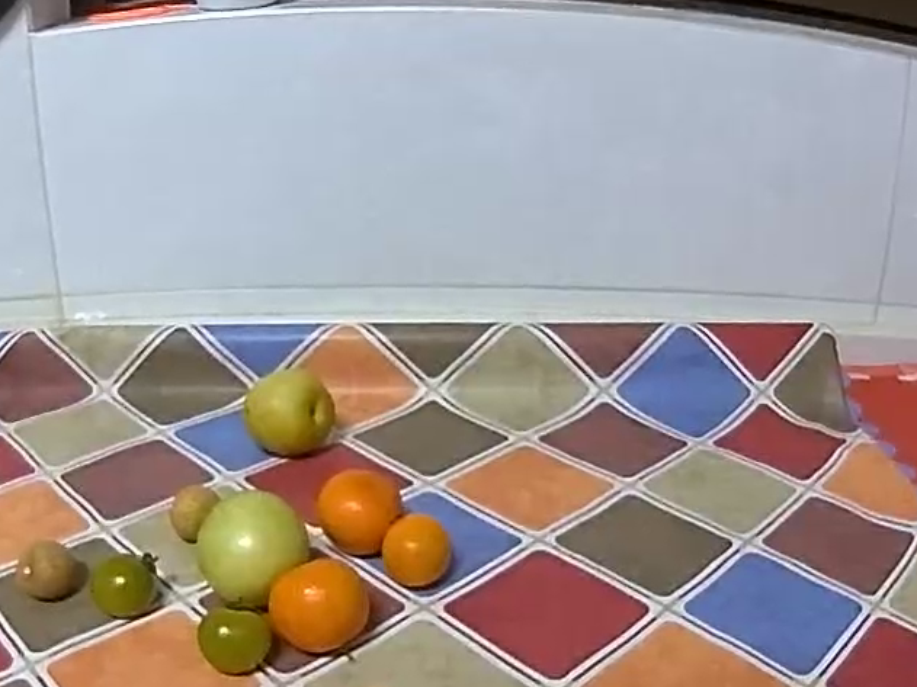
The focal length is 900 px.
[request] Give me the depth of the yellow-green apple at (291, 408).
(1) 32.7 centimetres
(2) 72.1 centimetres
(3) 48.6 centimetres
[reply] 3
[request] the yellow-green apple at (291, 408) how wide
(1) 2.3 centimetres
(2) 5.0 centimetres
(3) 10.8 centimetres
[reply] 2
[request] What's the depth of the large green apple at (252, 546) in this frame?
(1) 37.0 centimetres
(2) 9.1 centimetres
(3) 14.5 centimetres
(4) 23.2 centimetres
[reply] 1
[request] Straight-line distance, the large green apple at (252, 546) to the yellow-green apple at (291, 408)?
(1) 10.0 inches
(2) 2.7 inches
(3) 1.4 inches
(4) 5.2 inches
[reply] 4
